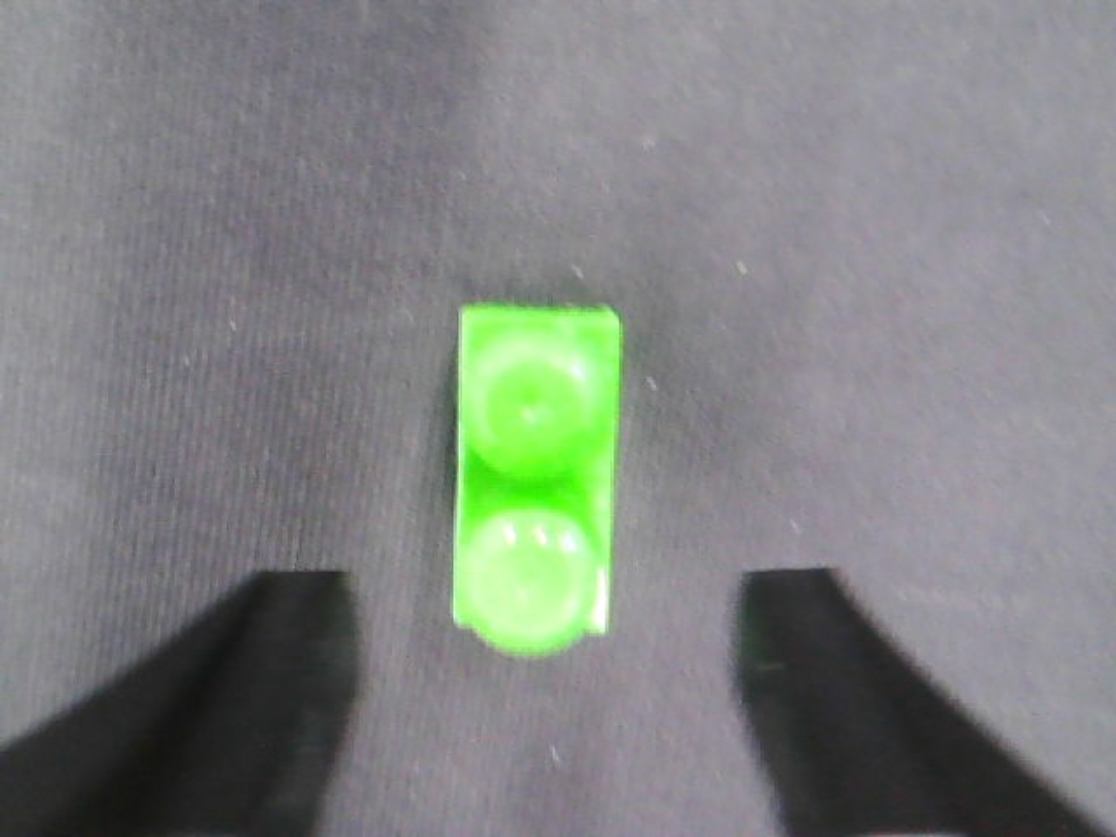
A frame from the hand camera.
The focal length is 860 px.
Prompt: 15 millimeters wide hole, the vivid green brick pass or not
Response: no

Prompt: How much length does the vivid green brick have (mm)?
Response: around 62 millimeters

